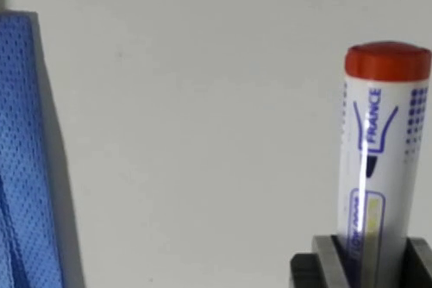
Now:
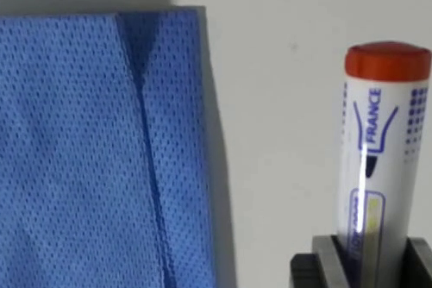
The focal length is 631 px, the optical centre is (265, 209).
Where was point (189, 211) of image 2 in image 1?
[30, 199]
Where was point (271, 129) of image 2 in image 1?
[104, 126]
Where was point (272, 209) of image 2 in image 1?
[109, 199]
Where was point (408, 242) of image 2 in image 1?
on the gripper
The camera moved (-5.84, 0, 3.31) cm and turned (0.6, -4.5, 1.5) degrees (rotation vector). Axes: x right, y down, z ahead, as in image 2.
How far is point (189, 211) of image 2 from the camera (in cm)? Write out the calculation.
Same point in image 1: (30, 199)
Lens distortion: small
Without the rotation = (30, 199) rotated by (-0.6, 4.5, -1.5) degrees = (85, 211)
Disparity in x = 85 - 189 = -104 px
Pixels from centre = 85 - 265 = -180 px
Depth = (focal length · move right - pixels from centre · move ahead) / disparity = (631 · (-5.84) - (-180) · 3.31) / (-104) = (-3685.04 - (-595.8)) / (-104) = -3089.24 / (-104) = 29.7 cm
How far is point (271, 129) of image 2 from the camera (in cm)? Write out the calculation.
Same point in image 1: (104, 126)
Lens distortion: small
Without the rotation = (104, 126) rotated by (-0.6, 4.5, -1.5) degrees = (154, 138)
Disparity in x = 154 - 271 = -117 px
Pixels from centre = 154 - 265 = -111 px
Depth = (focal length · move right - pixels from centre · move ahead) / disparity = (631 · (-5.84) - (-111) · 3.31) / (-117) = (-3685.04 - (-367.41)) / (-117) = -3317.63 / (-117) = 28.4 cm
